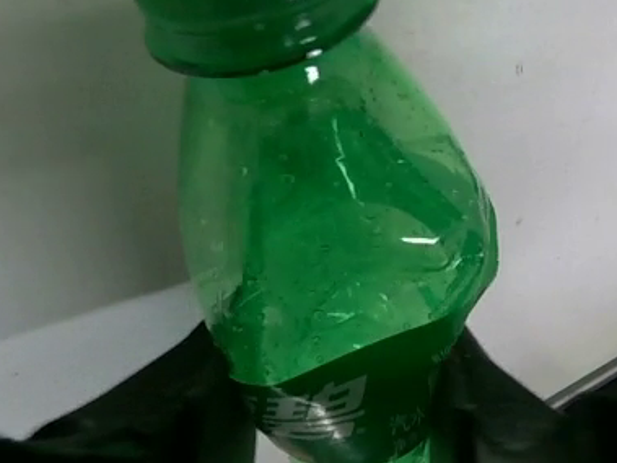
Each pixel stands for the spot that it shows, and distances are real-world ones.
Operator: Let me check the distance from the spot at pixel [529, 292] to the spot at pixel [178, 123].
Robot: Around 173 millimeters.
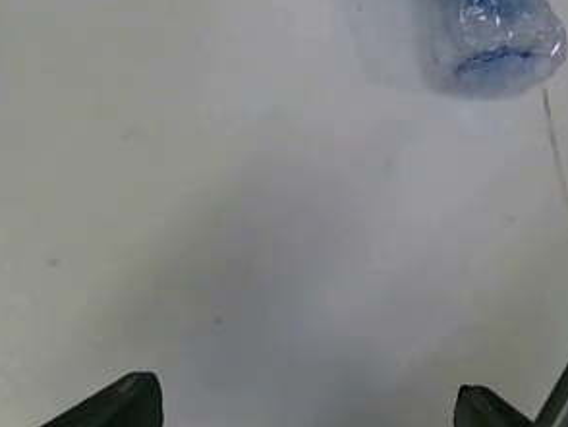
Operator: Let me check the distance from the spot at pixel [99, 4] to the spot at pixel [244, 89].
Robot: Around 63 millimeters.
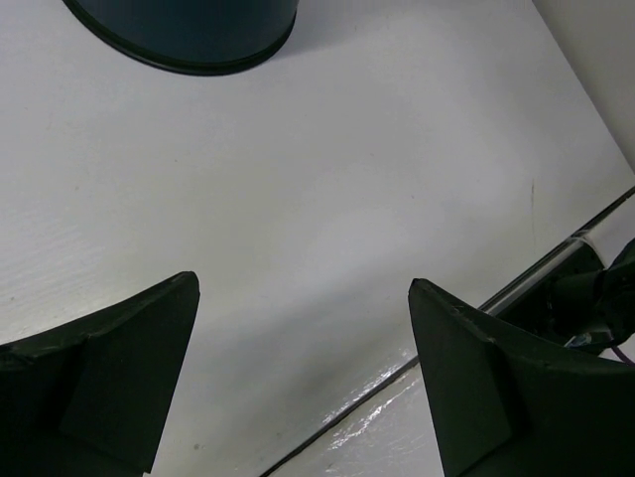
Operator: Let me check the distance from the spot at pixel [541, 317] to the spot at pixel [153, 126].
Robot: Around 439 millimeters.
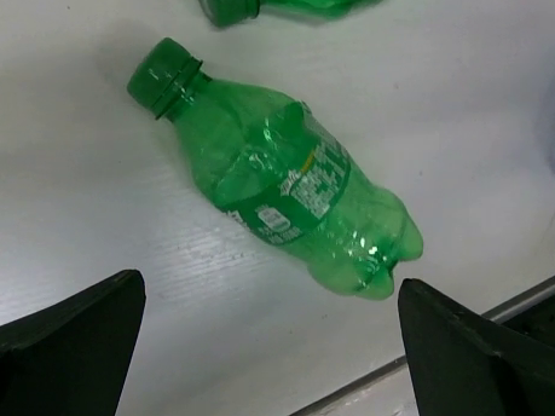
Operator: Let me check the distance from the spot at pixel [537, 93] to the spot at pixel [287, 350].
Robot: Around 272 millimeters.
